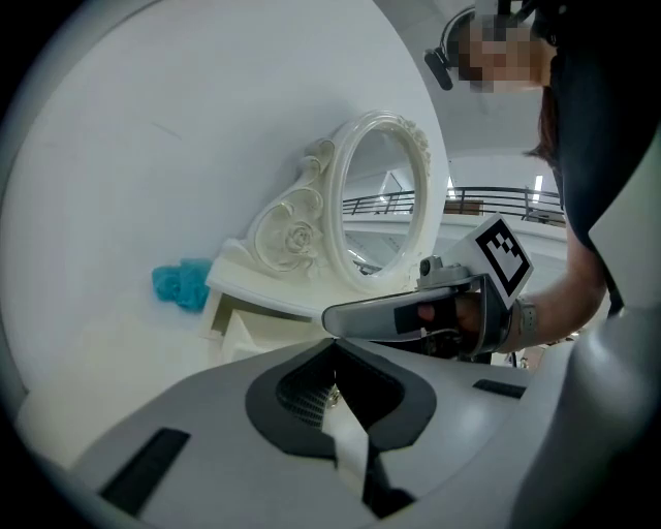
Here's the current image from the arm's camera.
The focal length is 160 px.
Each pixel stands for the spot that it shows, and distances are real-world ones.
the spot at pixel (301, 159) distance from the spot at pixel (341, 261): 0.243 meters.
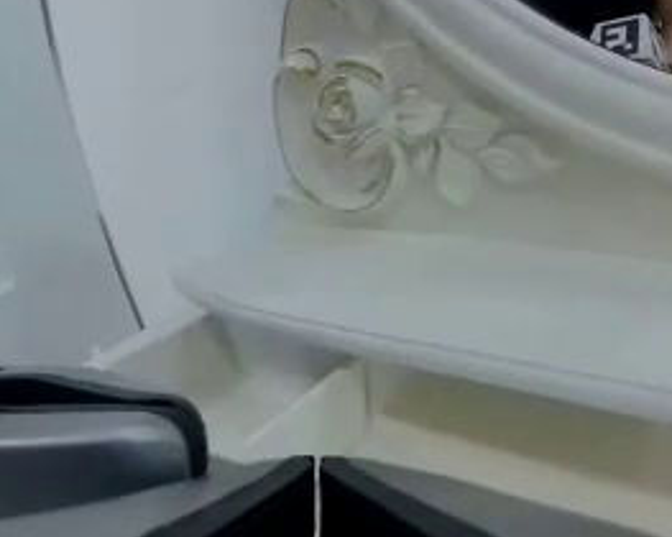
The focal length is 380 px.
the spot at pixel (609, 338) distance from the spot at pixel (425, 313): 0.086 meters.
